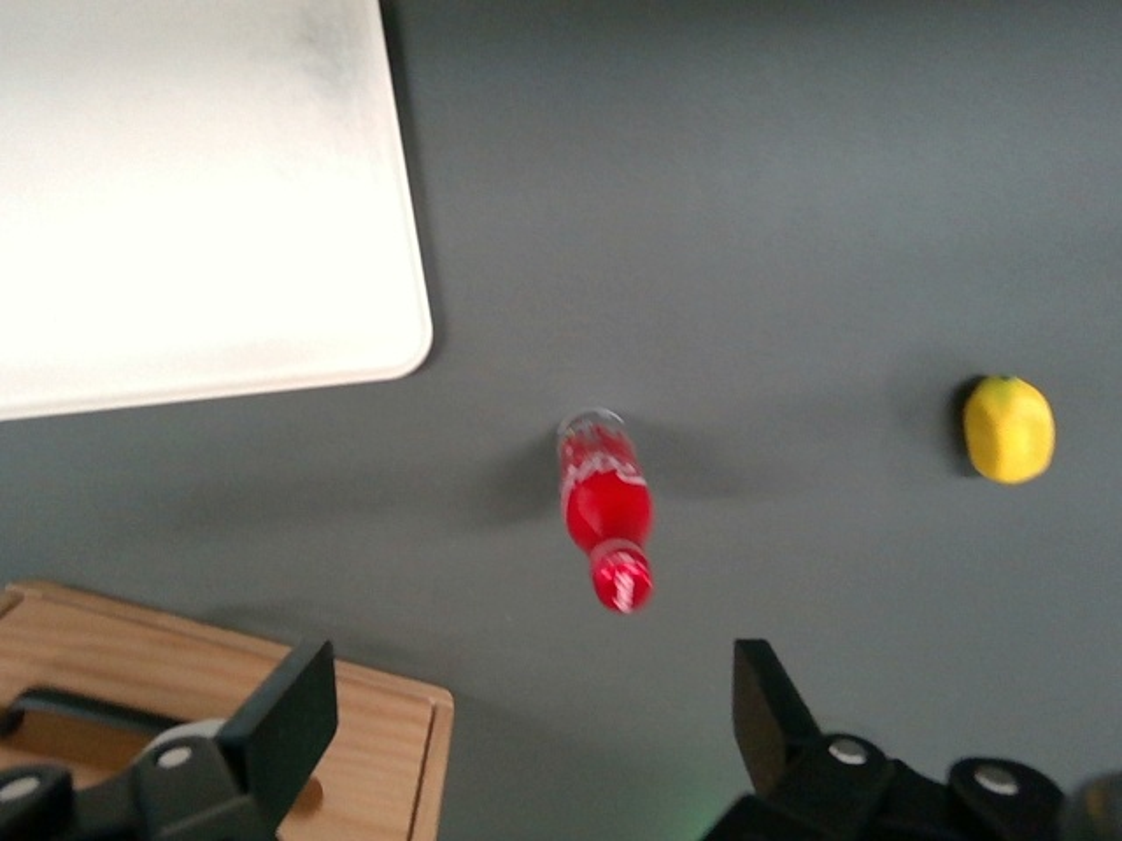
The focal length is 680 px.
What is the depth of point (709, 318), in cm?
46.0
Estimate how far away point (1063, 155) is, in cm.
43.8
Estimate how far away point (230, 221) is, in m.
0.415
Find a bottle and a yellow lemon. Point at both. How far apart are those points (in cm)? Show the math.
Bottle: pixel (605, 508), depth: about 36.0 cm
Yellow lemon: pixel (1012, 430), depth: about 45.8 cm
Difference across the image: about 28.6 cm
Depth difference = 45.8 - 36.0 = 9.8 cm
Distance = sqrt(difference across the image^2 + depth difference^2) = sqrt(28.6^2 + 9.8^2) = 30.2 cm
